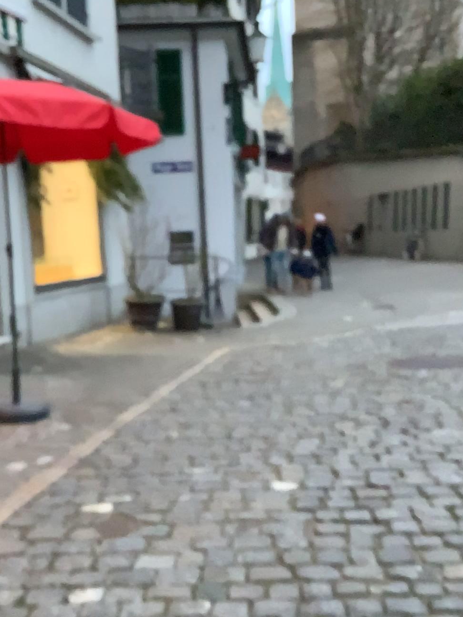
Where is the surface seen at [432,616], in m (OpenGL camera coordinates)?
(0.62, -0.96, -2.38)

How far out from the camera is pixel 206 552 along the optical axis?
295cm

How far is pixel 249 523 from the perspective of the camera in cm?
321

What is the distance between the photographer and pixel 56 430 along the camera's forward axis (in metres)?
4.69

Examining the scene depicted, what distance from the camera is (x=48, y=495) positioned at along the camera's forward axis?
11.9 ft

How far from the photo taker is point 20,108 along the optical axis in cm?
419

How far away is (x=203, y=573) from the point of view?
2772 millimetres

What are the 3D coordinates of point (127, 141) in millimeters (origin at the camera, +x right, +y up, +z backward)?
(-617, 993, -4563)

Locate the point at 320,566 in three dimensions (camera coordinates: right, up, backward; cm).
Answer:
(33, -94, -278)

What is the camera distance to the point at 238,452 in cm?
419

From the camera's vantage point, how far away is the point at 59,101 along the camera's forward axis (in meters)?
4.39

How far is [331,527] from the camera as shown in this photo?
3.13 meters
